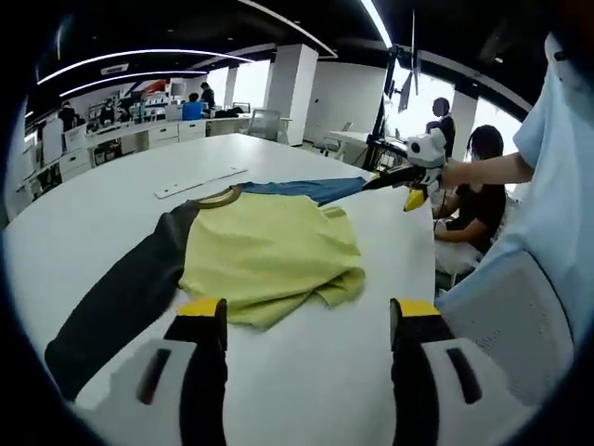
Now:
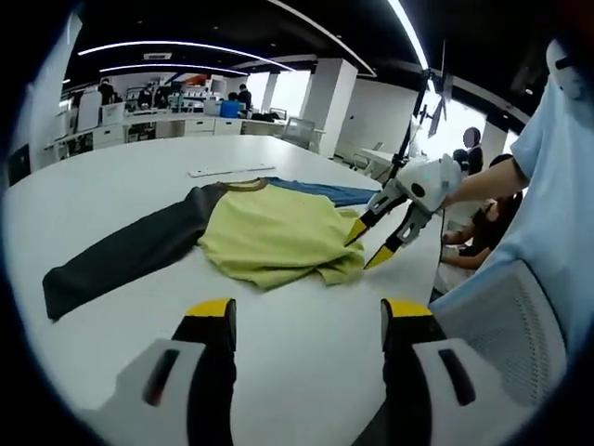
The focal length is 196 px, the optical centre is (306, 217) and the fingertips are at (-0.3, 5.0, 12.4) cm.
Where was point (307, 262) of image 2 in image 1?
[305, 287]
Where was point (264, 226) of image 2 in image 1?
[248, 249]
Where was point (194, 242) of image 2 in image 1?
[175, 285]
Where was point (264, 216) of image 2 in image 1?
[244, 235]
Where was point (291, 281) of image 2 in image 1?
[291, 311]
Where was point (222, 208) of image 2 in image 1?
[197, 234]
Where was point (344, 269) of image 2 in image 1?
[345, 286]
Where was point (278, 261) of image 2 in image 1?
[273, 292]
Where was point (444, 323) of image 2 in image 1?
[453, 322]
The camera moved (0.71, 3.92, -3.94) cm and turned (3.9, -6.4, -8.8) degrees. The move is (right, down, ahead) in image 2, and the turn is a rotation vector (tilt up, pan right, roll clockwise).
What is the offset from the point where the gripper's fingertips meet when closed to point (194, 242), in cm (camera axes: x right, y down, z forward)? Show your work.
In image 1: (175, 285)
Lens distortion: too large to triangulate
Depth ≈ 25.0 cm
Right of the camera ≈ -16.3 cm
Down from the camera ≈ 3.5 cm
From the fingertips = (right, down, depth) - fingertips = (-16.3, 3.5, 25.0) - (-0.3, 5.0, 12.4) = (-16.0, -1.5, 12.6) cm
Is that point where the fingertips would close? no
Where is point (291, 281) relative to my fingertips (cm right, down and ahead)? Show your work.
In image 1: (291, 311)
Lens distortion: too large to triangulate
Depth ≈ 24.5 cm
Right of the camera ≈ -1.9 cm
Down from the camera ≈ 8.2 cm
From the fingertips = (right, down, depth) - fingertips = (-1.9, 8.2, 24.5) - (-0.3, 5.0, 12.4) = (-1.6, 3.2, 12.1) cm
Is that point where the fingertips would close? no
